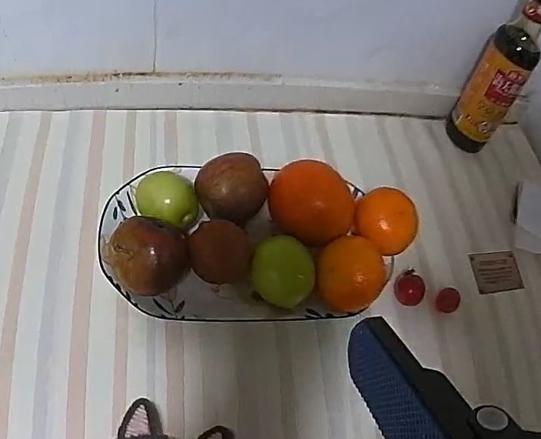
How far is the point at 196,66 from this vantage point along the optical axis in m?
0.49

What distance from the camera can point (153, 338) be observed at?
376 millimetres

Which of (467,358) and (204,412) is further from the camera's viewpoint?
(467,358)

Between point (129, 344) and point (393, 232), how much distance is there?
246 millimetres

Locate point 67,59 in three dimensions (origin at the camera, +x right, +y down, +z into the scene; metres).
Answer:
(-0.211, -0.172, 0.439)

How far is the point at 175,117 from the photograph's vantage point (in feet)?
1.67

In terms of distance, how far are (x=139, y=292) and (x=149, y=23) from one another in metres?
0.26

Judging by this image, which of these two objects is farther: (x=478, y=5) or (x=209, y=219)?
(x=478, y=5)

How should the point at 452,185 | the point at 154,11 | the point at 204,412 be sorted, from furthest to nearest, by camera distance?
the point at 452,185, the point at 154,11, the point at 204,412

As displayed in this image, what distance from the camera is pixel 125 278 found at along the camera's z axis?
35.1 centimetres

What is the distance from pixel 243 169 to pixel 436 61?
30.8 cm

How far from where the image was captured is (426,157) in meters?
0.56

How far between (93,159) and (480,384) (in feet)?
1.52

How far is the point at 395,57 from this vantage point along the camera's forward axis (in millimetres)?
519

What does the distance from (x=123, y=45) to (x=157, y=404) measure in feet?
1.15

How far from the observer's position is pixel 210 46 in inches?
18.25

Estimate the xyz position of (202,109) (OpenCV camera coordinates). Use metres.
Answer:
(-0.077, -0.128, 0.524)

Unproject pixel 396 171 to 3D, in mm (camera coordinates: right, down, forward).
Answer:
(151, -54, 535)

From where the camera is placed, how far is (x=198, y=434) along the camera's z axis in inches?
13.53

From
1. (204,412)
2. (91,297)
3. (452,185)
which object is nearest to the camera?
(204,412)

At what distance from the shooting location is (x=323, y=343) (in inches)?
16.04

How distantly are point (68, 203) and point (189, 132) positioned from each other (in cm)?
15.7
